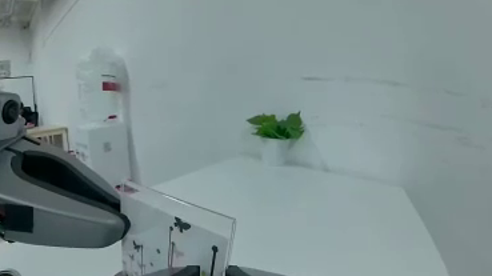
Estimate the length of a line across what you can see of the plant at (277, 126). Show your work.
Physical span ≈ 16.2 cm
Edge pixels: (255, 128), (303, 125)
Span in the image = √((303 - 255)² + (128 - 125)²) = 48 px
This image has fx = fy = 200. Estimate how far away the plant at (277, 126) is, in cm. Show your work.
Distance = focal length × physical span / span in the image = 200 × 16.2 / 48 = 67.5 cm
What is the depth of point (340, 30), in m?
0.516
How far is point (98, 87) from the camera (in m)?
1.071
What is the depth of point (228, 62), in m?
0.761
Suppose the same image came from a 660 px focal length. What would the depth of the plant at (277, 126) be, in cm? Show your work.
Distance = focal length × physical span / span in the image = 660 × 16.2 / 48 = 222.8 cm
